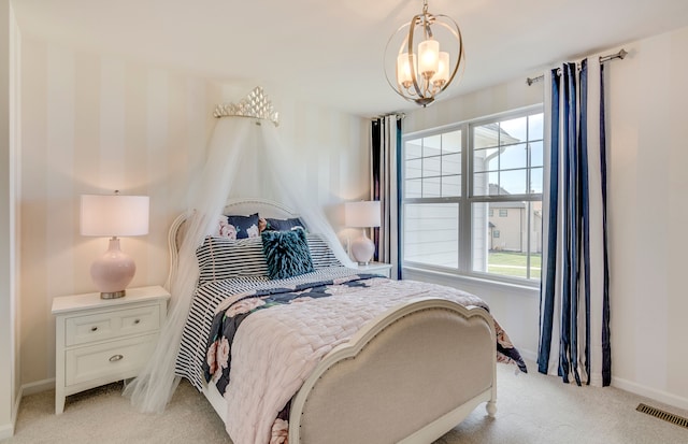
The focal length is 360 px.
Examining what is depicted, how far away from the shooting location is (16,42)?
7.79 feet

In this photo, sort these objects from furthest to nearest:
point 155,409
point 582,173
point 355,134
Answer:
point 355,134
point 582,173
point 155,409

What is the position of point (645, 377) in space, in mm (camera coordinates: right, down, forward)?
(2159, 1116, 2607)

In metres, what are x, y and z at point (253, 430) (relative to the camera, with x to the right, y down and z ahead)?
(-0.40, 0.91, 1.58)

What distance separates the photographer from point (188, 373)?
242 cm

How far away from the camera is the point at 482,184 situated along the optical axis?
12.1ft

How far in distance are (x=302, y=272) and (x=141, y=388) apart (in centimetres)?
137

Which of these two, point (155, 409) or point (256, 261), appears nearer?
point (155, 409)

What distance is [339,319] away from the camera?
187cm

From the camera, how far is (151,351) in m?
2.67

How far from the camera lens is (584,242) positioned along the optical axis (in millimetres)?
2779

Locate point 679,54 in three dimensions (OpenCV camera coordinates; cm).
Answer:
(225, -112, 244)

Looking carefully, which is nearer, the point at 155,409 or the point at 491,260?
the point at 155,409

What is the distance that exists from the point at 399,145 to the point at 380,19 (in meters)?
2.08

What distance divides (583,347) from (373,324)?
7.06 feet

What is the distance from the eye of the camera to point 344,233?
4.36 metres

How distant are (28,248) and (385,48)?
292 cm

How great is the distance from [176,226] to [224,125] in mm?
983

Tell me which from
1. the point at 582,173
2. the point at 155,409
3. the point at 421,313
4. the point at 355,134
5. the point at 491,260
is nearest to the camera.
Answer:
the point at 421,313

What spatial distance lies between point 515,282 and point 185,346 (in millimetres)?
2852

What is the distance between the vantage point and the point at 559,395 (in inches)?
103

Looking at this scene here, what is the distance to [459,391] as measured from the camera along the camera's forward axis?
2.05m

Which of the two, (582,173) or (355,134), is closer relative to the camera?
(582,173)
